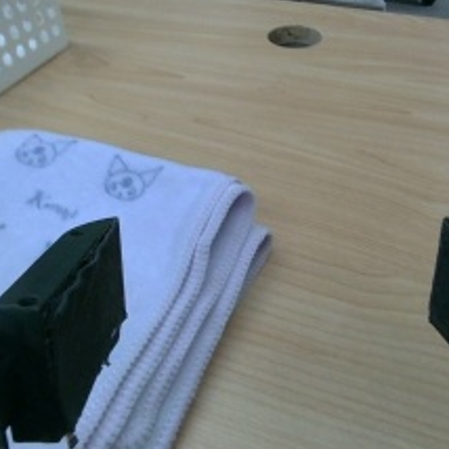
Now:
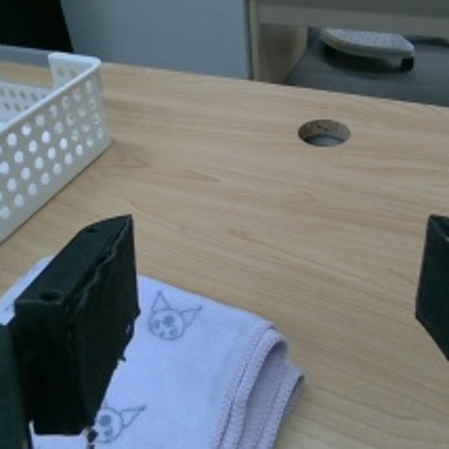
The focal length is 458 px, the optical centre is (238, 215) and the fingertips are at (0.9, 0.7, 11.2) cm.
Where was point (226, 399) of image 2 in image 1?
[188, 247]
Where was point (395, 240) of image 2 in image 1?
[368, 126]
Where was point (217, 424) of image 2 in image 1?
[178, 272]
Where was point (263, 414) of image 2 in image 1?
[228, 266]
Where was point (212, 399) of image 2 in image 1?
[174, 250]
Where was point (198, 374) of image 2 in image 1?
[158, 229]
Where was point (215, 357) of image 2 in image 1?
[176, 213]
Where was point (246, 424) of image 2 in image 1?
[209, 273]
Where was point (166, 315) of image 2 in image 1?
[124, 177]
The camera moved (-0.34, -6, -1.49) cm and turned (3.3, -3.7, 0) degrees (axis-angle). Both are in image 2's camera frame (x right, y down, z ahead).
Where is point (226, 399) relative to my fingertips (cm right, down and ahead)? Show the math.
Same point in image 1: (188, 247)
Lens distortion: small
Without the rotation = (188, 247) rotated by (-3.3, 3.7, 0) degrees = (218, 273)
Disparity in y = 273 - 399 = -126 px
Pixels from centre = 273 - 215 = 58 px
Depth = (focal length × move down - pixels from centre × move ahead) / disparity = (458 × (-6) - 58 × (-1.49)) / (-126) = (-2748 - (-86.42)) / (-126) = -2661.58 / (-126) = 21.1 cm
Right of the camera = (x - centre x) × depth / focal length = (226 - 238) × 21.1 / 458 = -0.6 cm
Down from the camera = (y - centre y) × depth / focal length = (399 - 215) × 21.1 / 458 = 8.5 cm
Offset = (right, down, depth) - fingertips = (-0.6, 8.5, 21.1) - (0.9, 0.7, 11.2) = (-1.5, 7.8, 9.9) cm
Between the fingers? no
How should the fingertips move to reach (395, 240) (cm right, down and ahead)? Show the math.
Same point in image 1: (368, 126)
Lens distortion: small
Without the rotation = (368, 126) rotated by (-3.3, 3.7, 0) degrees = (399, 152)
Disparity in y = 152 - 240 = -88 px
Pixels from centre = 152 - 215 = -63 px
Depth = (focal length × move down - pixels from centre × move ahead) / disparity = (458 × (-6) - (-63) × (-1.49)) / (-88) = (-2748 - 93.87) / (-88) = -2841.87 / (-88) = 32.3 cm
Right of the camera = (x - centre x) × depth / focal length = (395 - 238) × 32.3 / 458 = 11.1 cm
Down from the camera = (y - centre y) × depth / focal length = (240 - 215) × 32.3 / 458 = 1.8 cm
Offset = (right, down, depth) - fingertips = (11.1, 1.8, 32.3) - (0.9, 0.7, 11.2) = (10.2, 1.1, 21.1) cm
Between the fingers? no
